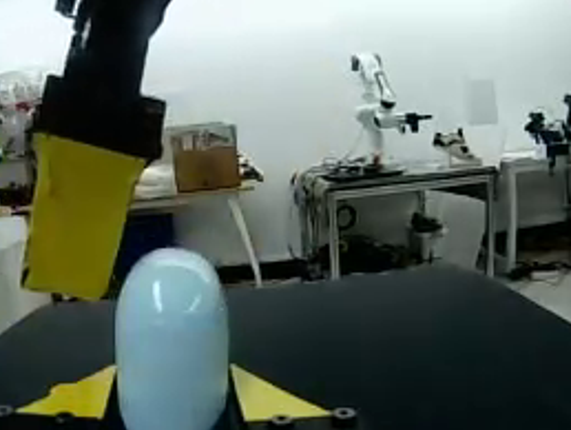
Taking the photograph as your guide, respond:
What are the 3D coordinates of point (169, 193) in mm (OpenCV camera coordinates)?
(-627, -113, 2476)

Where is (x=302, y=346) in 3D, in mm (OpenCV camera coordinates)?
(22, 142, 495)

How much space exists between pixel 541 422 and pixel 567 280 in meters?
2.805

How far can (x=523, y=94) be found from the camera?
10.614 ft

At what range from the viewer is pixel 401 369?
423 millimetres

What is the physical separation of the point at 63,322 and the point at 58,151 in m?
0.584

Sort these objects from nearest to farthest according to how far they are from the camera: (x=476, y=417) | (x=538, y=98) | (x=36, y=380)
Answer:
(x=476, y=417), (x=36, y=380), (x=538, y=98)

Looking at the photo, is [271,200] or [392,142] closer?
[392,142]

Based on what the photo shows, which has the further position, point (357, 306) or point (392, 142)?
point (392, 142)

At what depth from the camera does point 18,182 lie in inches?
116.45

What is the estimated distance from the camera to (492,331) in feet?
1.563

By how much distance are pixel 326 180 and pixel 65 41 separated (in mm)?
2139

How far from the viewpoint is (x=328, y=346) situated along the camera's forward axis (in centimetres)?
49.1

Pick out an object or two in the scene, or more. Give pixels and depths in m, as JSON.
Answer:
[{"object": "case", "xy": [171, 349], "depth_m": 0.083}]

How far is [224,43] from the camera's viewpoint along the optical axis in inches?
119.63

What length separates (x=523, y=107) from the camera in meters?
3.242

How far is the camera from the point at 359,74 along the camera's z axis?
2871mm

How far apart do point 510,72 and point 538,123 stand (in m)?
0.734
